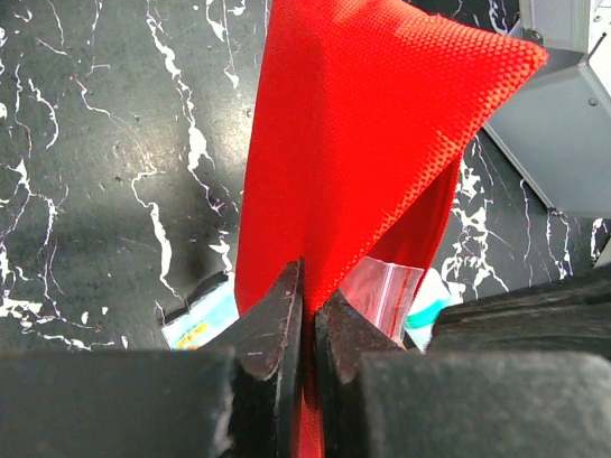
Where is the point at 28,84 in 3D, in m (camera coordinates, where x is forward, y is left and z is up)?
(0.254, 0.161, 0.084)

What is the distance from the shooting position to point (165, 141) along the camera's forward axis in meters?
0.284

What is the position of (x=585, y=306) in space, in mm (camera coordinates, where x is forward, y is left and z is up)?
(115, -74, -21)

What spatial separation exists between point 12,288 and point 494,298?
261 mm

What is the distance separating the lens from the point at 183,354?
0.112ft

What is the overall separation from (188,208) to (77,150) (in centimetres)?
7.4

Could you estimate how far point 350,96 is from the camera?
0.107 meters

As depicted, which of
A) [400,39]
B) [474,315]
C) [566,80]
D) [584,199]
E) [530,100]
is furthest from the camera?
[584,199]

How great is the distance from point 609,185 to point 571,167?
30mm

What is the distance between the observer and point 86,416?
0.102 ft

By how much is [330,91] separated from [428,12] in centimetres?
29.3

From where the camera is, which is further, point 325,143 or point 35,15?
point 35,15

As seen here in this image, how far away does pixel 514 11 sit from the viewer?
0.385 m

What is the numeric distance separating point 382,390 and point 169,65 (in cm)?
29.1

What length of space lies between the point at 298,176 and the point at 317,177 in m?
0.019

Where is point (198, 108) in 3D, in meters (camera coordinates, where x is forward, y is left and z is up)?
(0.290, 0.070, 0.080)

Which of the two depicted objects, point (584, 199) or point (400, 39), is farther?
point (584, 199)

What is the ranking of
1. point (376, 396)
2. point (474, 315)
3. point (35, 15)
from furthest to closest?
point (35, 15), point (474, 315), point (376, 396)

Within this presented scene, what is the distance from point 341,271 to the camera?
0.326ft

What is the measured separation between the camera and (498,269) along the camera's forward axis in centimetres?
39.7

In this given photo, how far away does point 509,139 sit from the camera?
369 millimetres

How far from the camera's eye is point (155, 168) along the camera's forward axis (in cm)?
28.3

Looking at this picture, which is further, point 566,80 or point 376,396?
point 566,80
